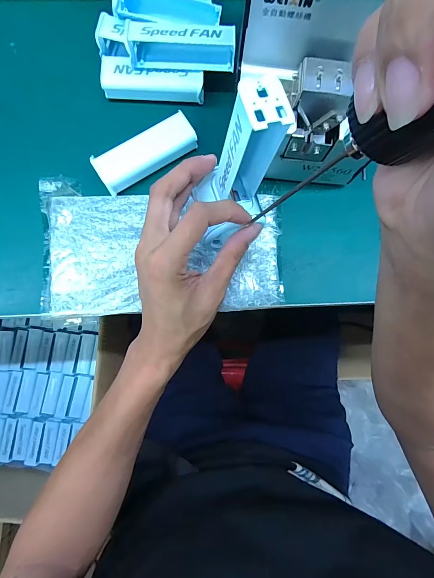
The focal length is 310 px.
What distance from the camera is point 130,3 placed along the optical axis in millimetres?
320

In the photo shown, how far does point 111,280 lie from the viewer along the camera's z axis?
0.306 meters

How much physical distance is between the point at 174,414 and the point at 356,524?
254 mm

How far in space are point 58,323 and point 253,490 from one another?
0.668 metres

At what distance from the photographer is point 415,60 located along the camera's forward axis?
0.258 feet

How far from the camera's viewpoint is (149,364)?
0.266 m

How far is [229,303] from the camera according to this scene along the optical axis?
12.07 inches

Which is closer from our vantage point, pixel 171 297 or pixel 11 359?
pixel 171 297

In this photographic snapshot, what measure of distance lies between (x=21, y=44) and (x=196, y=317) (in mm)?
363

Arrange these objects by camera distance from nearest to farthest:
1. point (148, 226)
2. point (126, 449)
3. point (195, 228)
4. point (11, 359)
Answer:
point (195, 228) → point (148, 226) → point (126, 449) → point (11, 359)

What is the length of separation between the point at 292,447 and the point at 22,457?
0.700 m

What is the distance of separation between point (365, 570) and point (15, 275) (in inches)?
14.92

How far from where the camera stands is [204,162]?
253mm

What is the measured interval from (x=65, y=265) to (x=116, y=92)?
0.184 meters

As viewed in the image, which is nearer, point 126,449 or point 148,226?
point 148,226

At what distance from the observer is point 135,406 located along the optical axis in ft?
0.885

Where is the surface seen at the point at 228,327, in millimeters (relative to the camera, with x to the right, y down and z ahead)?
(39, 134, 1101)

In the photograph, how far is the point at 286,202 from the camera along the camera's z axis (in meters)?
0.324

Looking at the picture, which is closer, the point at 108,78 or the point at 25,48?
the point at 108,78

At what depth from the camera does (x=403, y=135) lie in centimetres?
10.7

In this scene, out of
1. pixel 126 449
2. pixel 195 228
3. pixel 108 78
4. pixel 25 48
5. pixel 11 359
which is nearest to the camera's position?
pixel 195 228

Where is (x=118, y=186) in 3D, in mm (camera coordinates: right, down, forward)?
(-96, -101, 309)

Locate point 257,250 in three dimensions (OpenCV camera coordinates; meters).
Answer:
(0.041, -0.038, 0.317)
